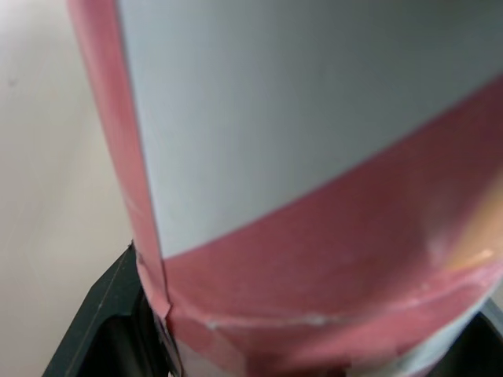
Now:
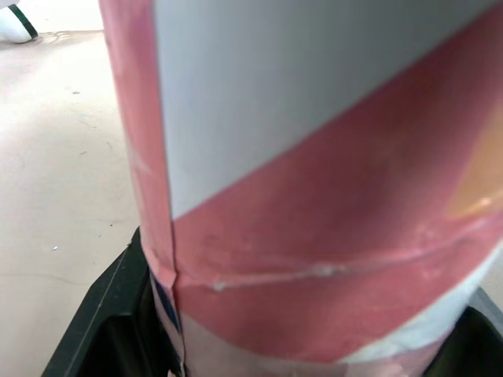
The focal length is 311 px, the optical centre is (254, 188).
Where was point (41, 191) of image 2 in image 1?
out of view
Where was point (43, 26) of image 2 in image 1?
out of view
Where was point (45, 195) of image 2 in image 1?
out of view
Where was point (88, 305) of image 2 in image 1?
on the gripper
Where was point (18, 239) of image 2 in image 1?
out of view
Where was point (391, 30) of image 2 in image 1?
out of view
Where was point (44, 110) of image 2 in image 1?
out of view
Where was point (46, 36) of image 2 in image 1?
out of view
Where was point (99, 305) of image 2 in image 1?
on the gripper
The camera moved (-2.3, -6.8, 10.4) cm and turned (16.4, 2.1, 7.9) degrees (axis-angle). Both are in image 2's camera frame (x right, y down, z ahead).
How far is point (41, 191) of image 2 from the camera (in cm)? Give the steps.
Match in image 1: out of view, so can't triangulate
Depth by eye ~ 12.9 cm
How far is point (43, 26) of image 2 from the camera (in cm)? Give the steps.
Match in image 1: out of view, so can't triangulate
Depth by eye ~ 25.5 cm
